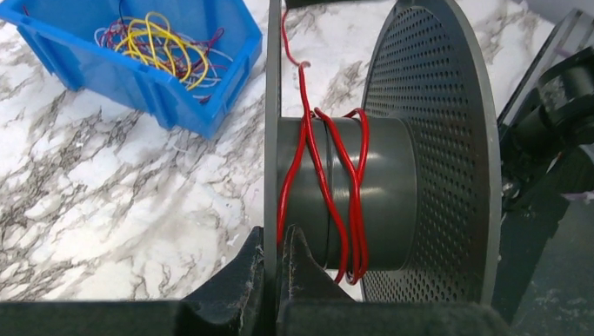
**Question:** What depth does the camera see the surface at (310, 187) at? Answer in cm.
**Answer:** 15.9

**Question:** how much deeper in the frame is the surface at (258, 49) than the surface at (242, 273)
Answer in cm.
**Answer:** 40.3

**Question:** Depth reading at the surface at (457, 79)? Answer in cm.
**Answer:** 13.1

